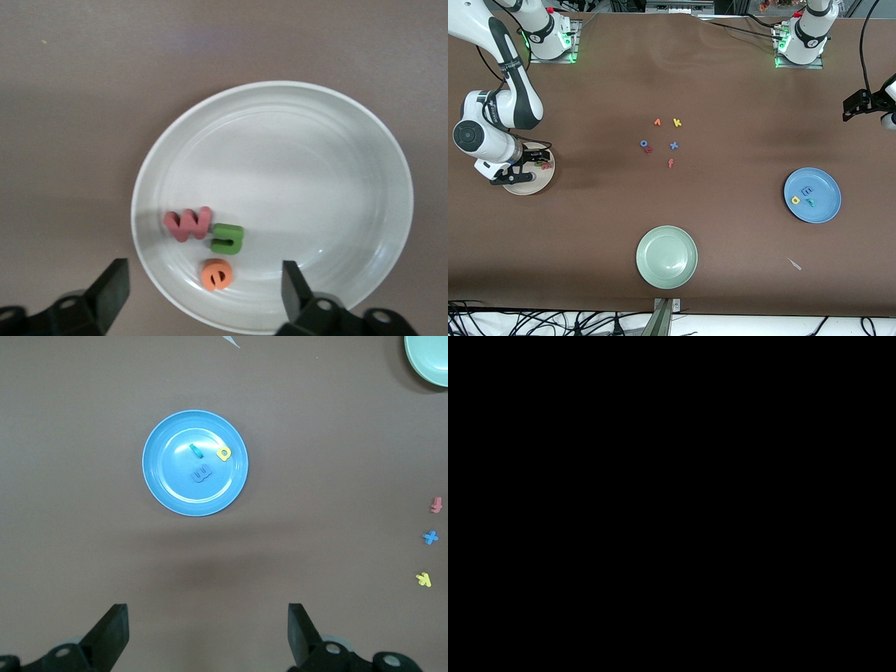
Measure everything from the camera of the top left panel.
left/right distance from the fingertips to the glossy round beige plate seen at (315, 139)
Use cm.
Right: 7.5 cm.
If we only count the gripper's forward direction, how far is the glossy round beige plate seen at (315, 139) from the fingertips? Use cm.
~3.9 cm.
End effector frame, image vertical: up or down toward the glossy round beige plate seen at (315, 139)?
Up.
